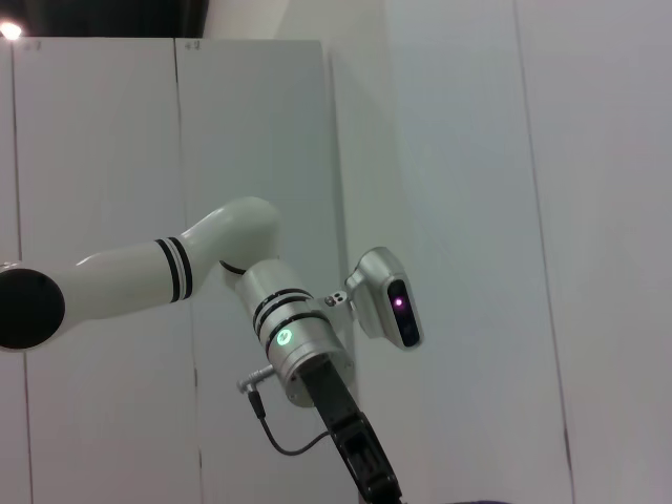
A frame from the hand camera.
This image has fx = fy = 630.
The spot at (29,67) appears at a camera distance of 1.333 metres.
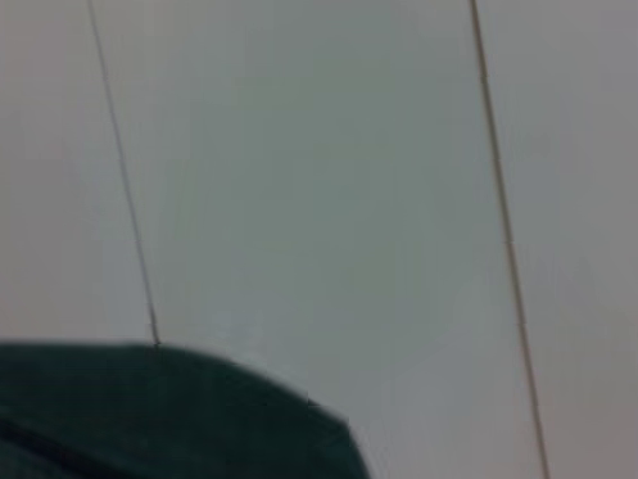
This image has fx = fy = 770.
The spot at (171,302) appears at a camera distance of 0.620 metres.
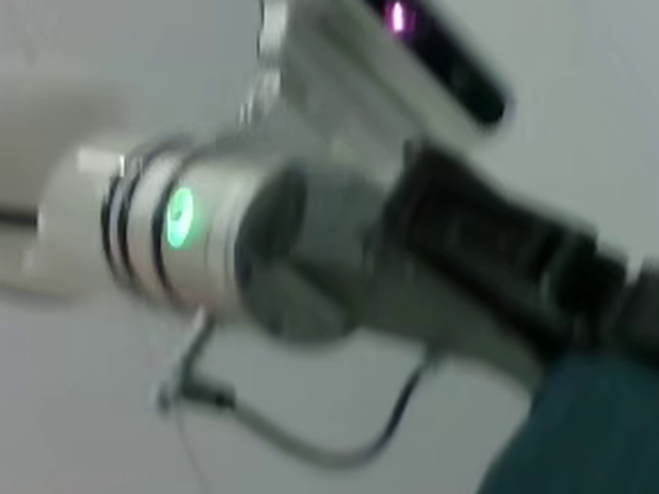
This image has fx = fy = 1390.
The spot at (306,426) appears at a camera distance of 1.328 metres.
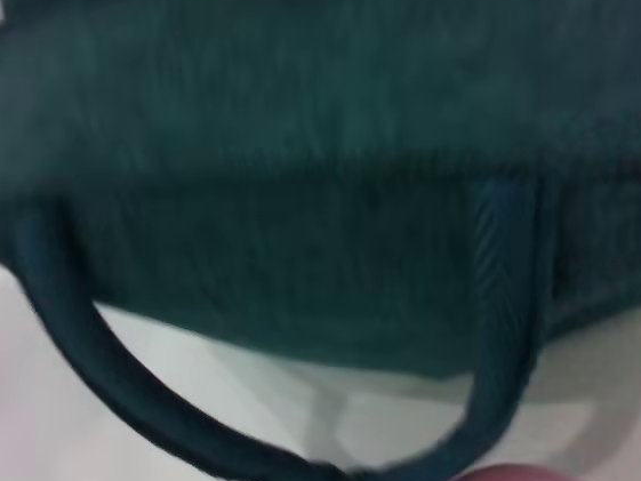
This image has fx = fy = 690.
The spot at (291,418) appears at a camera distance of 0.299 metres.
